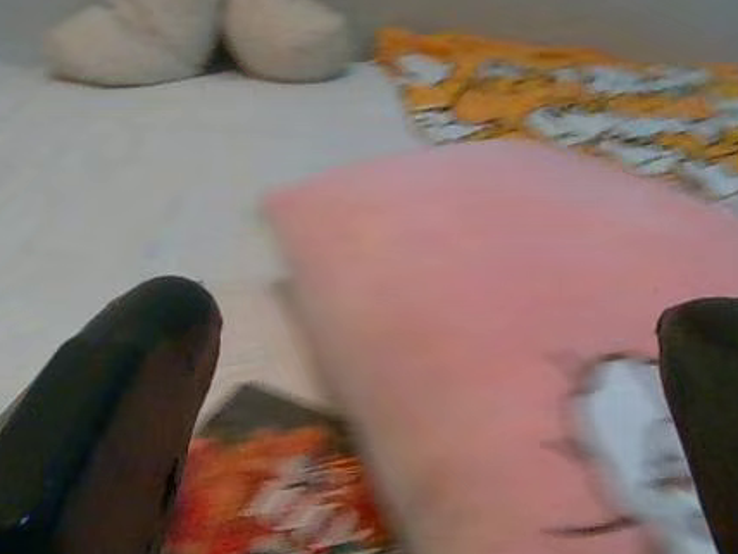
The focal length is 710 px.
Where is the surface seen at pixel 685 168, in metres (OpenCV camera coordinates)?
(0.346, -0.119, 0.763)

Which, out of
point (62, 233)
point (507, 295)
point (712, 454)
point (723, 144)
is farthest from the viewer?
point (723, 144)

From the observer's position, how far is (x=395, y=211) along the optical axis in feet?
1.14

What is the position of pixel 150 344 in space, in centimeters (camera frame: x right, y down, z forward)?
(-2.4, 0.8, 8.0)

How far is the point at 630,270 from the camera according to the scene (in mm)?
273

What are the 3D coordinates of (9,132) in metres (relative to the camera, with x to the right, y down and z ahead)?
(-0.428, -0.173, 0.844)

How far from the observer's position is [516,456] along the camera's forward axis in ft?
0.71

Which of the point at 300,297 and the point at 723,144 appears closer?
the point at 300,297

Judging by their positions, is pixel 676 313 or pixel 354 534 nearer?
pixel 676 313

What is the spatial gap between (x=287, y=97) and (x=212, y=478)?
0.75 m

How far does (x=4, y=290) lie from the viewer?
0.52 meters

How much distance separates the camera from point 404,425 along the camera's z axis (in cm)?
26.0

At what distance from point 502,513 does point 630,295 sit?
0.10 m

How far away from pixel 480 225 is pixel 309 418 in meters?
0.15

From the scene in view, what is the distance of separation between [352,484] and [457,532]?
130 mm

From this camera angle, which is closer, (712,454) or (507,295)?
(712,454)

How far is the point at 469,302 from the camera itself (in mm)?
273

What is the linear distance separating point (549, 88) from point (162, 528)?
1.06 meters

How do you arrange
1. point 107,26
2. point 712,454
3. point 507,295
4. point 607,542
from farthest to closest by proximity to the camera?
point 107,26 → point 507,295 → point 607,542 → point 712,454

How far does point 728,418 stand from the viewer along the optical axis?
3.29 inches

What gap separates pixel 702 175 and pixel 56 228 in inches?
25.19

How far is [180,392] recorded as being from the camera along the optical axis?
8.8 centimetres

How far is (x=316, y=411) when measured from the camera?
387 mm
